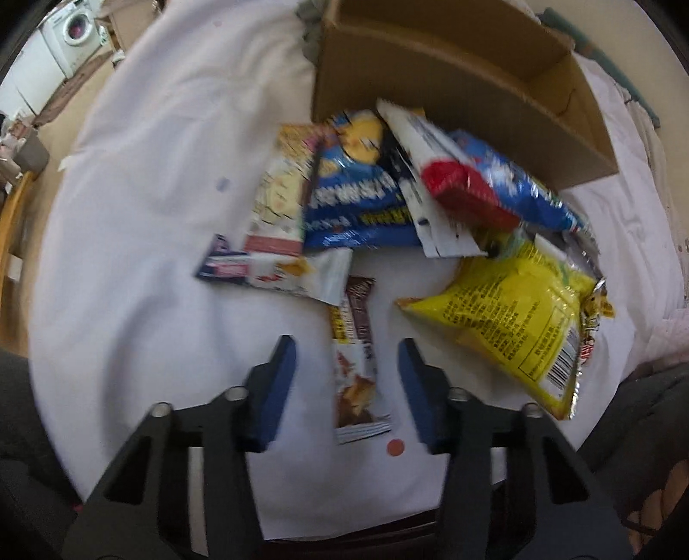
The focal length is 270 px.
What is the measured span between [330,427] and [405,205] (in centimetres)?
11.9

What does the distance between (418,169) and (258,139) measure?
116mm

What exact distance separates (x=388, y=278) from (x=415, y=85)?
119 mm

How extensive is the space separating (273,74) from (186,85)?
0.09 m

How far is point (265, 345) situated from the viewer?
129 mm

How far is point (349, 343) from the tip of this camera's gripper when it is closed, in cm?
0.3

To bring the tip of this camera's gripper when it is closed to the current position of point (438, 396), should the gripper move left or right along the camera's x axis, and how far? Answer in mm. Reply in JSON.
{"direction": "right", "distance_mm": 31}

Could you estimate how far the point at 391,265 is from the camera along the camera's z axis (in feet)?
0.51

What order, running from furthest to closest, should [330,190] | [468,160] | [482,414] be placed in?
1. [330,190]
2. [468,160]
3. [482,414]

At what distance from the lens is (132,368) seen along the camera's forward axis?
0.11 meters

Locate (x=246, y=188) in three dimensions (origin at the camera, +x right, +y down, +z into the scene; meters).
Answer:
(-0.062, -0.055, 0.153)

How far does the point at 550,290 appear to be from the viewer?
100mm

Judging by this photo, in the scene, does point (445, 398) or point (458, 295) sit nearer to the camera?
point (445, 398)

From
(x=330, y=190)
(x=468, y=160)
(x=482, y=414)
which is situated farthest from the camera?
(x=330, y=190)

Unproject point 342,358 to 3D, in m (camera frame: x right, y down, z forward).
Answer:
(-0.002, 0.042, 0.132)

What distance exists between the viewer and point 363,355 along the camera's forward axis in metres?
0.13

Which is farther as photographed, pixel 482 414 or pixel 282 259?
pixel 282 259

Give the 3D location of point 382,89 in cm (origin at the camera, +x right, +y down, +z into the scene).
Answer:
(2.2, -11.5, 13.3)

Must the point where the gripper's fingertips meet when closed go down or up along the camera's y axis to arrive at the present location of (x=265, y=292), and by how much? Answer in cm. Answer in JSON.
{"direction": "up", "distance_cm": 2.6}

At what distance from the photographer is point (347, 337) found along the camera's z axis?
133mm

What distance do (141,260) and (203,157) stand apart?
0.08m

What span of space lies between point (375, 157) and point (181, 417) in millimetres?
143

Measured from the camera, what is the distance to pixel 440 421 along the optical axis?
69 mm

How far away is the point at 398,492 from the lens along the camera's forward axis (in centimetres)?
11.4

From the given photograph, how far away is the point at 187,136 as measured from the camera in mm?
150

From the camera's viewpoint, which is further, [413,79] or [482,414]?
[413,79]

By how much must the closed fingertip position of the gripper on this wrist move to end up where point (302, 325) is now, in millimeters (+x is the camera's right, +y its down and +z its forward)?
(-23, -9, 6)
